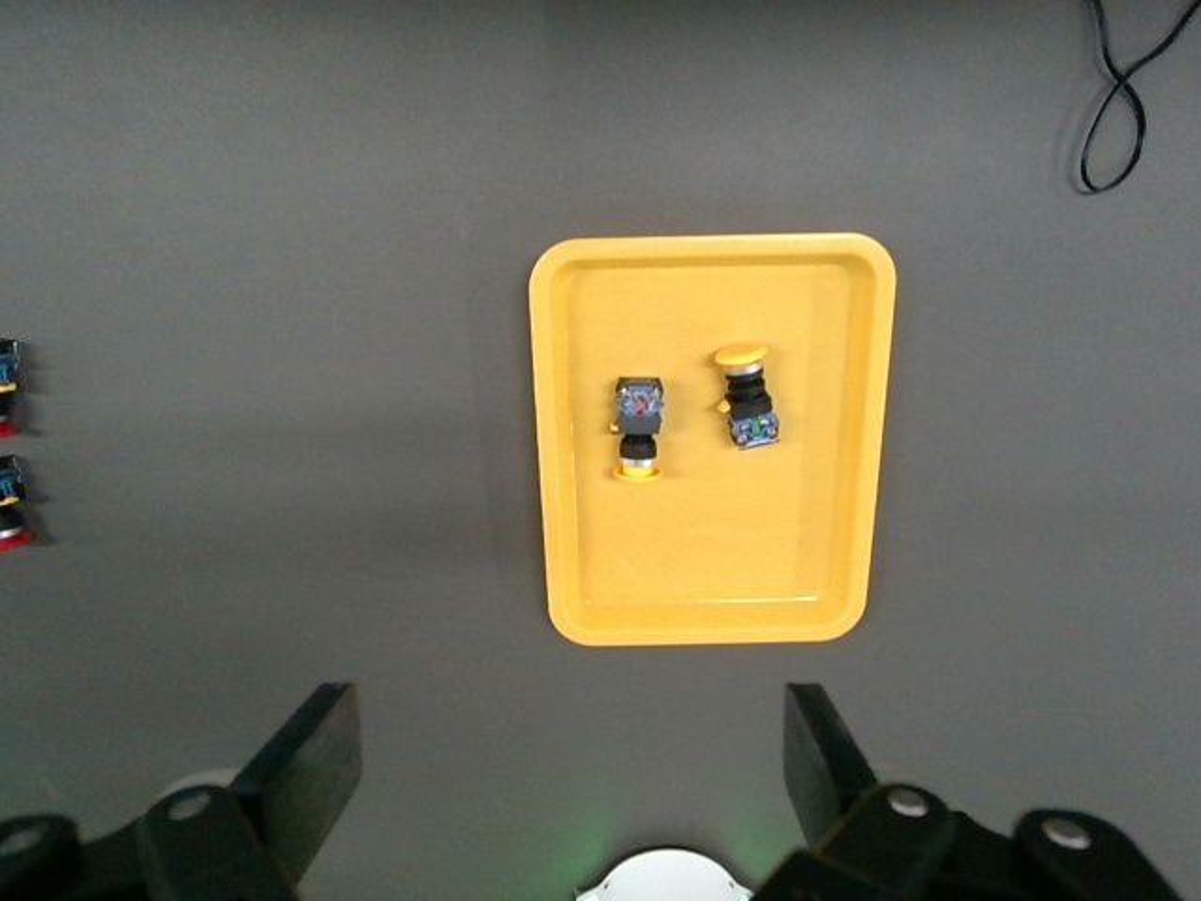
The tray measures 264 millimetres across.
The Euclidean distance from the tray located at (744, 545) to the yellow cap located at (736, 355) measures 173 millimetres.
Of the tray and the yellow cap located at (736, 355), the one sitting further away is the tray.
